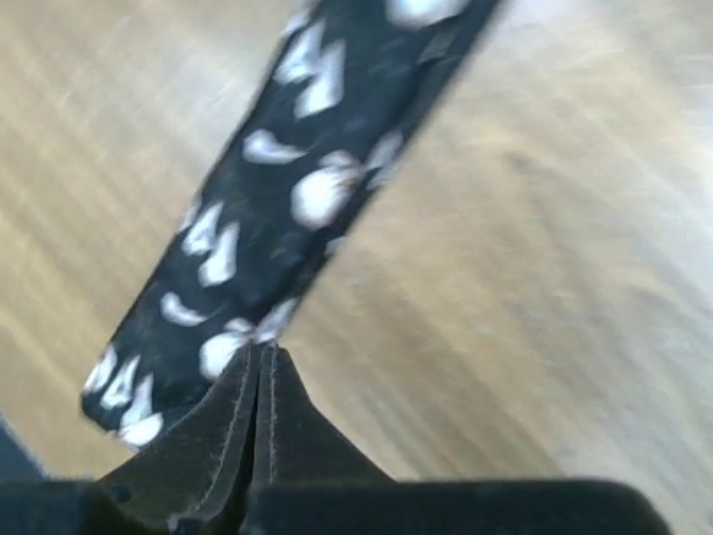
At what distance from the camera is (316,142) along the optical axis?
17.8 centimetres

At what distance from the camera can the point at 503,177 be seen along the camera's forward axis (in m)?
0.178

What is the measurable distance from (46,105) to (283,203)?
0.271 feet

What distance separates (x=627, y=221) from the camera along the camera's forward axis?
0.573 ft

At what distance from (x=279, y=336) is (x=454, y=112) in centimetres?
7.9

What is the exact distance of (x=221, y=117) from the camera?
191 mm

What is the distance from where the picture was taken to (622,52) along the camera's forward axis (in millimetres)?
167

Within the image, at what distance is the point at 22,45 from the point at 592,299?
17.7 centimetres

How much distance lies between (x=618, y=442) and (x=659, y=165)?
71mm

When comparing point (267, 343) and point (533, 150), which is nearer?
point (533, 150)

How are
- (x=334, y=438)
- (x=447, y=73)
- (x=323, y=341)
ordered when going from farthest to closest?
(x=323, y=341)
(x=447, y=73)
(x=334, y=438)

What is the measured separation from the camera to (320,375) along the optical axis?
200mm

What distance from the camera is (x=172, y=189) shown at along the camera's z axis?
19.8 centimetres

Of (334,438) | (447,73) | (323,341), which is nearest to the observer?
(334,438)

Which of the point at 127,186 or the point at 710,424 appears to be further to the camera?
the point at 127,186

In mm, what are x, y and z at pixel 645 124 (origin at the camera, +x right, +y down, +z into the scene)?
(67, -34, 169)

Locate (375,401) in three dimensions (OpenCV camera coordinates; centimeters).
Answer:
(0.5, 3.8, 19.8)

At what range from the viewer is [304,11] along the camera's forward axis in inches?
7.05

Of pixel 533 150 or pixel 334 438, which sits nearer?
pixel 334 438

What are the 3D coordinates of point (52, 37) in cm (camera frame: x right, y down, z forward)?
(-9.0, -6.8, 19.6)

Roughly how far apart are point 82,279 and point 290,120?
0.285 ft

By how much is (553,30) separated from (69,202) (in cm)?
14.4

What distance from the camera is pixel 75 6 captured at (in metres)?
0.193
